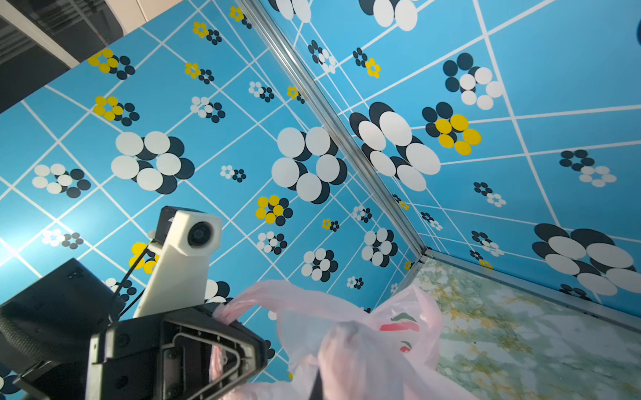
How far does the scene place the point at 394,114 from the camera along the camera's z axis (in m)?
0.537

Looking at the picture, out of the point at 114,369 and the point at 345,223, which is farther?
the point at 345,223

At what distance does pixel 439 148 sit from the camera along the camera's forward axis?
0.509m

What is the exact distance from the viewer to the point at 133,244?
57.3 cm

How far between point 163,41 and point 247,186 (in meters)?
0.342

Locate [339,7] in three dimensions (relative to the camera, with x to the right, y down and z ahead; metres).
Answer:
(0.037, -0.338, 0.457)

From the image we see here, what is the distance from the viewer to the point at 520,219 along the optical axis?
18.60 inches

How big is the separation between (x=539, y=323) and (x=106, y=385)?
684mm

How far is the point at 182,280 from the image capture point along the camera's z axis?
212mm

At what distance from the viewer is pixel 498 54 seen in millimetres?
315

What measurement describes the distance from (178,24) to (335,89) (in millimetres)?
374

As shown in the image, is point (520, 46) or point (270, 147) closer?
point (520, 46)

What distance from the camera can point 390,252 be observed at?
85.5 centimetres

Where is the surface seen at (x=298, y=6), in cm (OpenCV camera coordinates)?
(-4.6, -39.1, 53.4)

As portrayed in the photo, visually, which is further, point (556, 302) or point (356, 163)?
point (356, 163)

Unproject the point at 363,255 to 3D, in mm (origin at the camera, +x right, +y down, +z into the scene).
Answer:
(148, 174, 812)

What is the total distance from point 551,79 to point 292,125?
0.546 meters

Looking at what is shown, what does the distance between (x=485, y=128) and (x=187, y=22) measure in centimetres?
65.9

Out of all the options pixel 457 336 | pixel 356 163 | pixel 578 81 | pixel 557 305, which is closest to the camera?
pixel 578 81

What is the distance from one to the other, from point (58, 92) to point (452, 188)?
83.1 centimetres

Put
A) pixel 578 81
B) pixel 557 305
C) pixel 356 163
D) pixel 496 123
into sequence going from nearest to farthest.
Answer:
pixel 578 81, pixel 496 123, pixel 557 305, pixel 356 163

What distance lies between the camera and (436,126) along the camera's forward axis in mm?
474

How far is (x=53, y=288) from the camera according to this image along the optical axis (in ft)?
0.692
